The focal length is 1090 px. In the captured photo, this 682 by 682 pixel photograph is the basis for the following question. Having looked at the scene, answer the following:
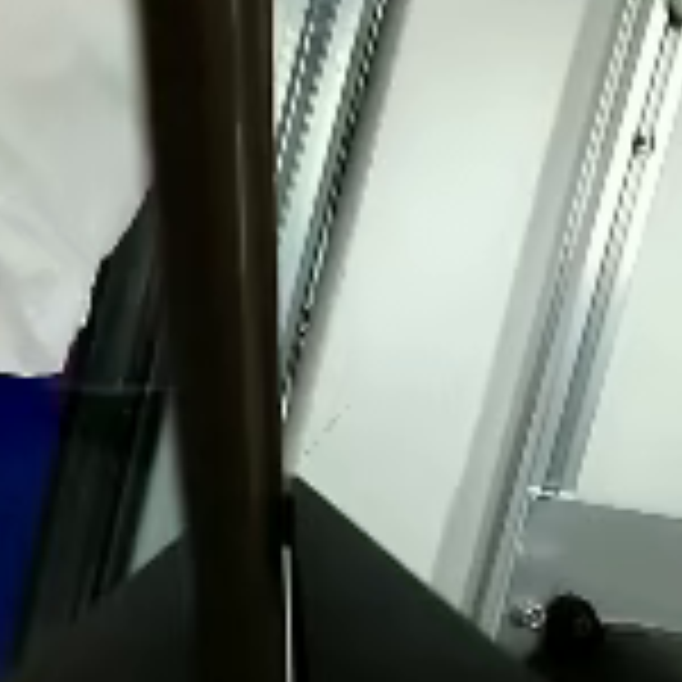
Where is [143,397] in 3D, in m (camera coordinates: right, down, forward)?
(-0.059, 0.017, 0.322)

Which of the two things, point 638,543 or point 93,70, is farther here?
point 638,543

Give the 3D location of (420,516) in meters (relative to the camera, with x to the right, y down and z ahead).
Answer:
(0.026, 0.058, 0.365)

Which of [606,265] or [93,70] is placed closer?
[93,70]

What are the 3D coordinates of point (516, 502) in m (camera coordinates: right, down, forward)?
(0.059, 0.055, 0.375)

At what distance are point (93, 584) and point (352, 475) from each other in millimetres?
89

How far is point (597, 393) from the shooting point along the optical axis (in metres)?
0.378

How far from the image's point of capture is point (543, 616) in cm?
38.1

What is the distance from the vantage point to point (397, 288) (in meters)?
0.348

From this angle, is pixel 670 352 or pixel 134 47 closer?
pixel 134 47

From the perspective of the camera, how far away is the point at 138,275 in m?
0.315

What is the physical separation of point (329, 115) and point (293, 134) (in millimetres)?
13

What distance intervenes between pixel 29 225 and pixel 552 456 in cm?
19.7

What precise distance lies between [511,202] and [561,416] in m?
0.074

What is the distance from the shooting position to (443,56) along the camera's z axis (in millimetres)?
341

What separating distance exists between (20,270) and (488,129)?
16.1 cm

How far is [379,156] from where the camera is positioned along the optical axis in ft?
1.109

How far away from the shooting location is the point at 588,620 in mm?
380

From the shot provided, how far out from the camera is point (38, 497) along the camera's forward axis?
0.314m

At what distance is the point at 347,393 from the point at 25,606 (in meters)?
0.118

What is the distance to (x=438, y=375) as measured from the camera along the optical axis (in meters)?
0.358
